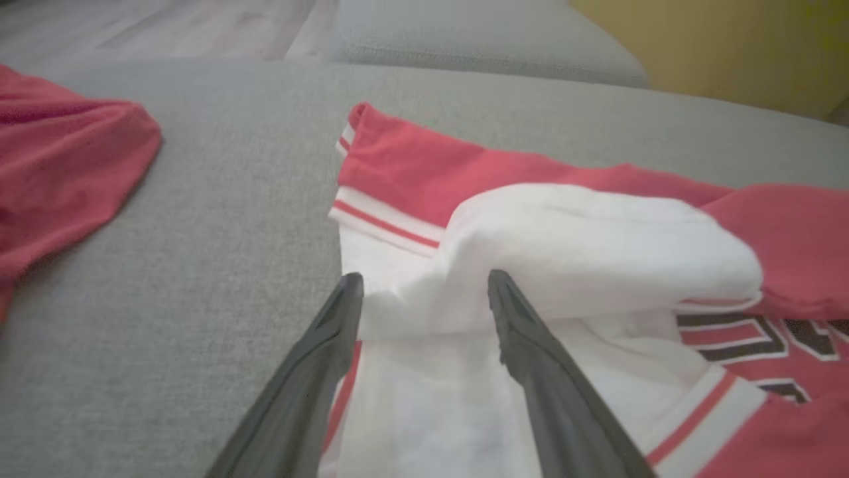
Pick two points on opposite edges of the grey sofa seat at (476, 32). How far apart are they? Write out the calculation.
Physical size ≈ 51.1 cm
Opposite edges: (336, 21), (621, 45)
Size in the image = √((621 - 336)² + (45 - 21)²) = 286 px
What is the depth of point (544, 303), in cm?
11.1
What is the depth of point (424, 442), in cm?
10.4
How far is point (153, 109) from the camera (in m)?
0.219
